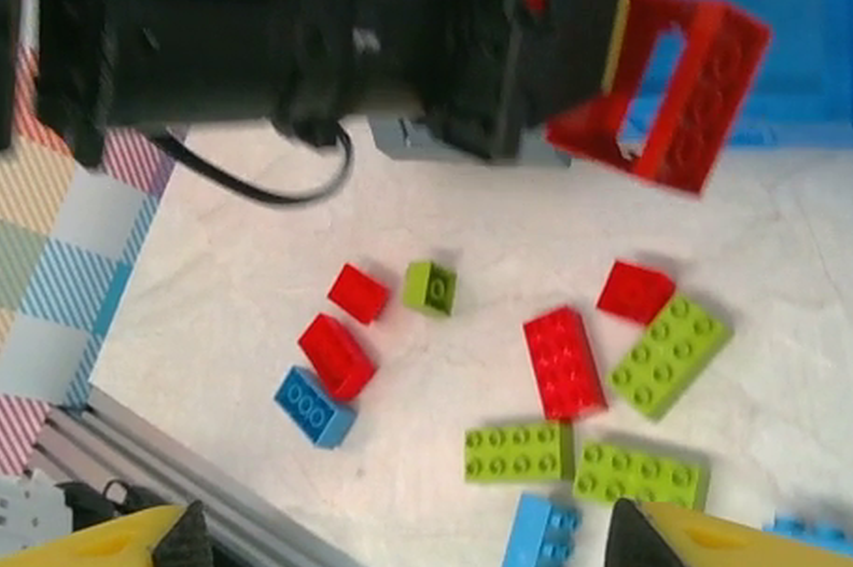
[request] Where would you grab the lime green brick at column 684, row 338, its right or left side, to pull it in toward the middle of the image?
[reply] Left.
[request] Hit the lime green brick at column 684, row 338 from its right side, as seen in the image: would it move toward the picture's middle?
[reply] Yes.
